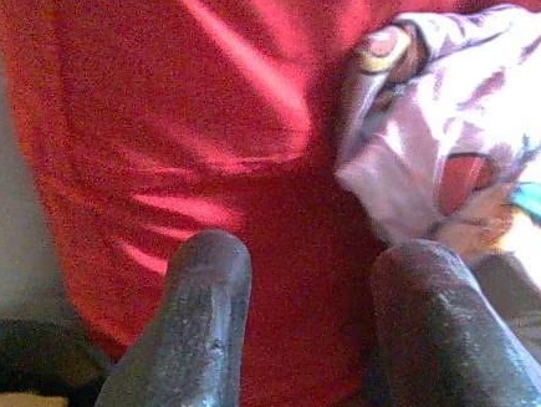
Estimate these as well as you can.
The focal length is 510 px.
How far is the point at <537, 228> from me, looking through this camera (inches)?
15.5 in

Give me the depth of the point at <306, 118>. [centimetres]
44.1 cm

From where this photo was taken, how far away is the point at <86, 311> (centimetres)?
46.4 cm

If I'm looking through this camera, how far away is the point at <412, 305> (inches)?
3.1 in

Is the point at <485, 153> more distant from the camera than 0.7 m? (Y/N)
N

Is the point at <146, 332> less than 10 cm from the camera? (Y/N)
Y

